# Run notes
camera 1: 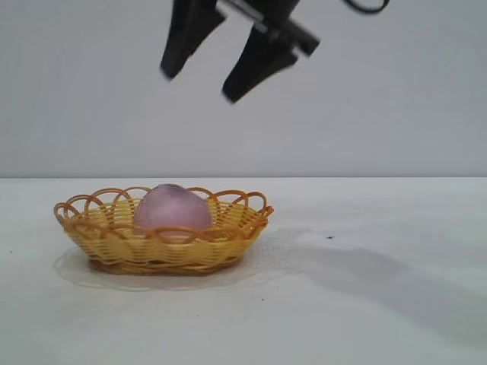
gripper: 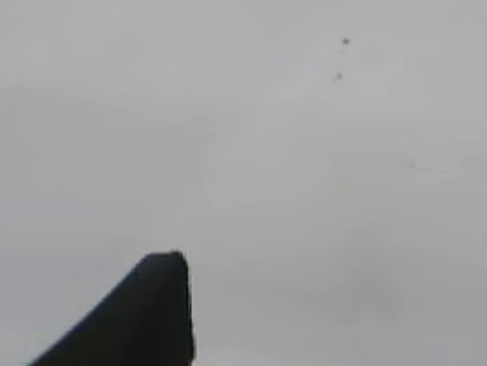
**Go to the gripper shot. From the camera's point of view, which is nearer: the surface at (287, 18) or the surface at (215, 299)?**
The surface at (215, 299)

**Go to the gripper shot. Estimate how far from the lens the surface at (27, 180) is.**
~0.406 meters

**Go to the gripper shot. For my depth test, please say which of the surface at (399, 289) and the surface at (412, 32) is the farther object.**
The surface at (412, 32)

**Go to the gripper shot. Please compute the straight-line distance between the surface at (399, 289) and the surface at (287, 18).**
~0.150 meters

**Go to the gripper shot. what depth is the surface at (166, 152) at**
~0.403 meters

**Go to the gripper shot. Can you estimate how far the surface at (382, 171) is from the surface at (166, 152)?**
~0.095 meters

